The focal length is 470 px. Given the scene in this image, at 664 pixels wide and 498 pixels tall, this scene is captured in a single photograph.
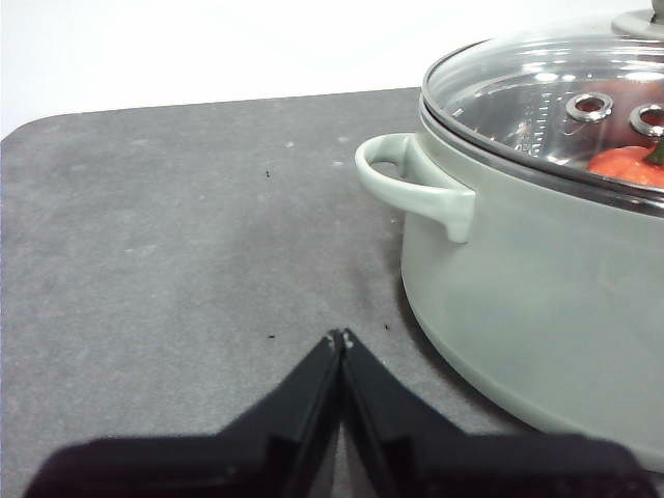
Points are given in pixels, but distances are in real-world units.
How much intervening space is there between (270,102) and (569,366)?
62.6cm

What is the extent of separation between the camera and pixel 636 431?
0.588 ft

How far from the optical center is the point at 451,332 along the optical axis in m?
0.231

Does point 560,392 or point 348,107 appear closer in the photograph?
point 560,392

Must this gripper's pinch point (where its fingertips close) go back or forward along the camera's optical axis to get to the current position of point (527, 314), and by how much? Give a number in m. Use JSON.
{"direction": "forward", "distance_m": 0.055}

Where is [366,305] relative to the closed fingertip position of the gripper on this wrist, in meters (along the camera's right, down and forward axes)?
(0.018, 0.011, 0.186)

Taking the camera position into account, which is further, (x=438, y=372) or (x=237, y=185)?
(x=237, y=185)

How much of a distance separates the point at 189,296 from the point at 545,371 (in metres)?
0.238

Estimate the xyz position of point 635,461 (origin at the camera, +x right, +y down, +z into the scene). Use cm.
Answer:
(3.4, 2.4, 5.4)

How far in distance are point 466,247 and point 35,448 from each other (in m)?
0.235

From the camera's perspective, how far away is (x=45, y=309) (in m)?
0.329

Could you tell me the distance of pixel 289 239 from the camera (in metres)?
0.391

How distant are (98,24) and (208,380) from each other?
0.596 meters

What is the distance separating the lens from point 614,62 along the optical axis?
1.014 feet

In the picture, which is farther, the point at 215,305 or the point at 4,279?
the point at 4,279

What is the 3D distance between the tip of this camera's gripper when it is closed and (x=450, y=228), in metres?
0.086

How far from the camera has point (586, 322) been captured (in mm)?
172

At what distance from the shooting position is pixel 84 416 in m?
0.255

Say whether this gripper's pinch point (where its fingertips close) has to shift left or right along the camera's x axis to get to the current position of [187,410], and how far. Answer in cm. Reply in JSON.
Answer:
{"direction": "left", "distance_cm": 8.2}

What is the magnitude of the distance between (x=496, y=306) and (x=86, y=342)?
0.251 m

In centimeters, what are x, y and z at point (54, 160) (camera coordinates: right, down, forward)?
(-33.6, -10.5, 55.8)

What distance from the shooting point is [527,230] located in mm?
176

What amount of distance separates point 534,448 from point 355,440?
50 mm

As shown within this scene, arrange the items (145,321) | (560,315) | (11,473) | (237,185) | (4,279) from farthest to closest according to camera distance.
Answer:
(237,185)
(4,279)
(145,321)
(11,473)
(560,315)

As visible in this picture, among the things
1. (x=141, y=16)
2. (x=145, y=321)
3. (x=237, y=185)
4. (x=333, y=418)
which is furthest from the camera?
(x=141, y=16)

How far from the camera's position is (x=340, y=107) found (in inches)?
26.60

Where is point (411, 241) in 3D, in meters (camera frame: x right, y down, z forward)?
(0.039, -0.005, 0.256)
